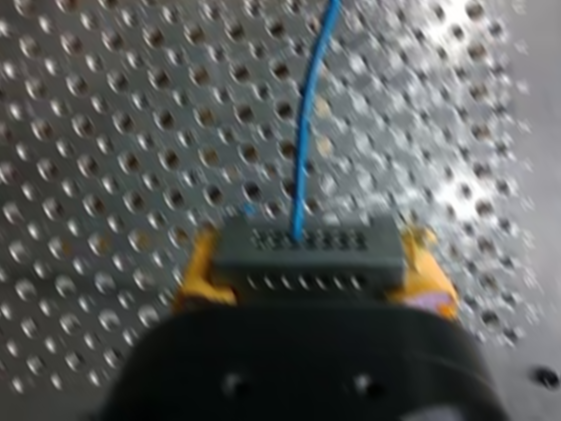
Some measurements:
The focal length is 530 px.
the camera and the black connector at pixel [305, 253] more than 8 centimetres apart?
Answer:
Yes
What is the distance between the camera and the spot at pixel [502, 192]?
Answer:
28.6 centimetres.
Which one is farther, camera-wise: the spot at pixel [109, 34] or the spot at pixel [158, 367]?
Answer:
the spot at pixel [109, 34]
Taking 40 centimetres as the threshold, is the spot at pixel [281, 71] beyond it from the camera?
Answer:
No
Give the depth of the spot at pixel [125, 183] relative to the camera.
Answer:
It's roughly 27.8 centimetres from the lens.
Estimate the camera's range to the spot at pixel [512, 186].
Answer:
28.6 centimetres.
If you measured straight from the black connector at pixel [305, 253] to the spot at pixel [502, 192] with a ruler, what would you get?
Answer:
Around 20.6 centimetres.
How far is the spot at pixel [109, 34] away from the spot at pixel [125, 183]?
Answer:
Around 7.4 centimetres, point to point.
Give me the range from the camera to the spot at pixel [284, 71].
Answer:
Depth: 27.6 centimetres.
